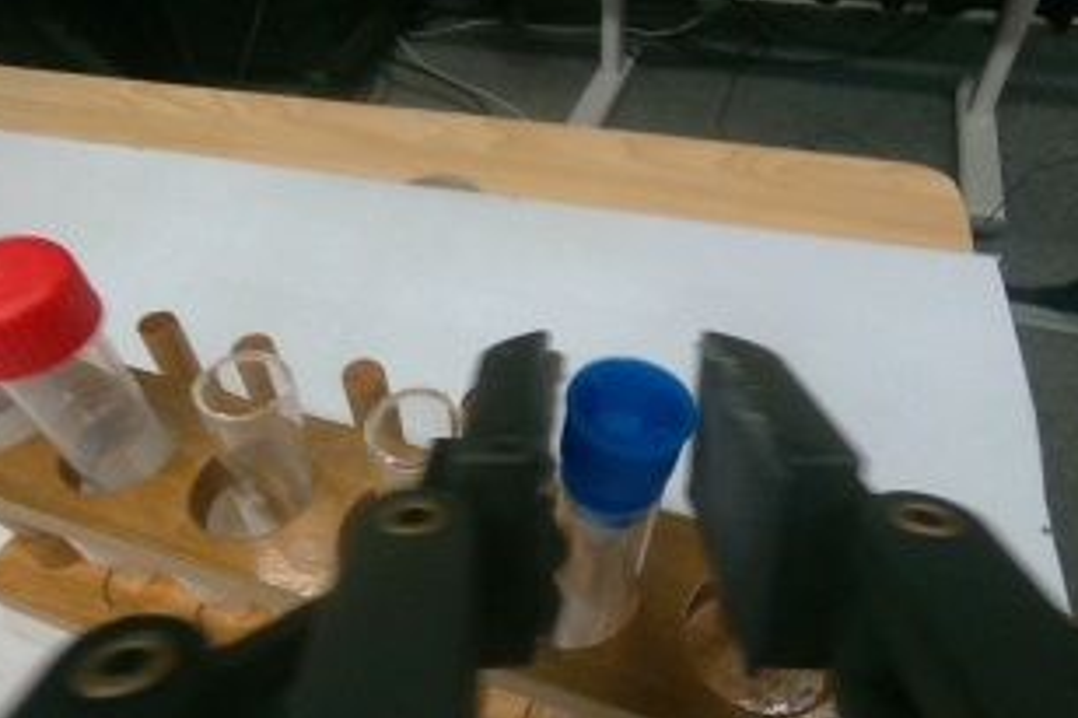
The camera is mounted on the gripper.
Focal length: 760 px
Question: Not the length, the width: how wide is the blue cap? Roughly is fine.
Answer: Maybe 12 millimeters.

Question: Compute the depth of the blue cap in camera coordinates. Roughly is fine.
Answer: 85 millimeters.

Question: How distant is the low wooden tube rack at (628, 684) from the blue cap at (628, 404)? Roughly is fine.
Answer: approx 44 millimeters

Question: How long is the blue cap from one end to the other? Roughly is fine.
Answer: 18 millimeters or so.

